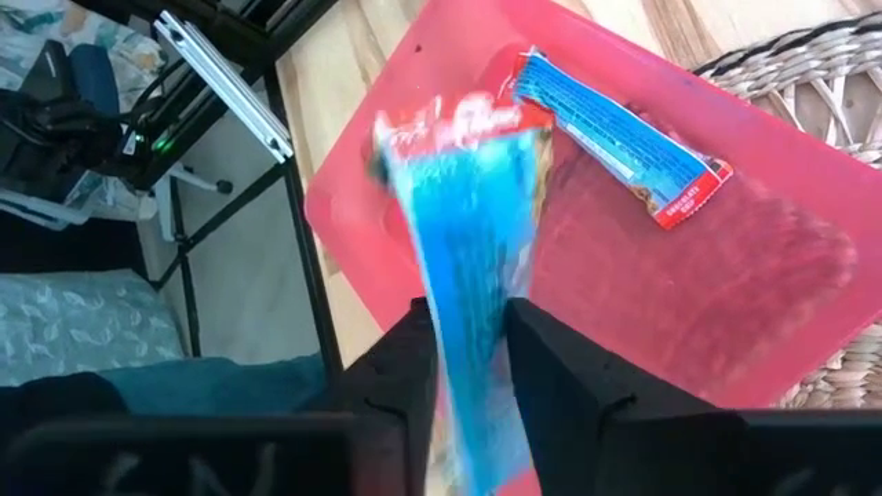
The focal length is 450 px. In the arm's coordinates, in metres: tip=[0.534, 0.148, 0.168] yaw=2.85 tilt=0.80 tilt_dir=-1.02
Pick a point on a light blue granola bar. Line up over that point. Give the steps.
Light blue granola bar: pixel (469, 207)
Where the gripper would land: (481, 321)
Offset right in the picture ≈ 0.011 m, after correcting for the viewing angle (in raw pixels, the point is left of the landing spot)
Offset up in the picture ≈ 0.023 m
Picture right, in the arm's axes = (cos(yaw), sin(yaw)) = (cos(2.85), sin(2.85)) = (-0.958, 0.287)
Picture up, in the arm's axes = (-sin(yaw), cos(yaw)) = (-0.287, -0.958)
Move = offset right × picture right + offset up × picture up = 0.011 × (-0.958, 0.287) + 0.023 × (-0.287, -0.958) = (-0.017, -0.019) m
Goal = tip + move = (0.534, 0.148) + (-0.017, -0.019) = (0.517, 0.129) m
Length of the move = √((-0.017)² + (-0.019)²) = 0.025 m
Lined up before moving (within 0.02 m)? 0.025 ≥ 0.02, so no
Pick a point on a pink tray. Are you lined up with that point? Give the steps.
Pink tray: pixel (772, 262)
Where the gripper would land: (481, 321)
Offset right in the picture ≈ 0.056 m
Offset up in the picture ≈ 0.024 m
Picture right, in the arm's axes = (cos(yaw), sin(yaw)) = (cos(2.85), sin(2.85)) = (-0.958, 0.287)
Picture up, in the arm's axes = (-sin(yaw), cos(yaw)) = (-0.287, -0.958)
Move = offset right × picture right + offset up × picture up = 0.056 × (-0.958, 0.287) + 0.024 × (-0.287, -0.958) = (-0.061, -0.007) m
Goal = tip + move = (0.534, 0.148) + (-0.061, -0.007) = (0.473, 0.141) m
Length of the move = √((-0.061)² + (-0.007)²) = 0.061 m
Lined up (within 0.02 m)? 0.061 ≥ 0.02, so no
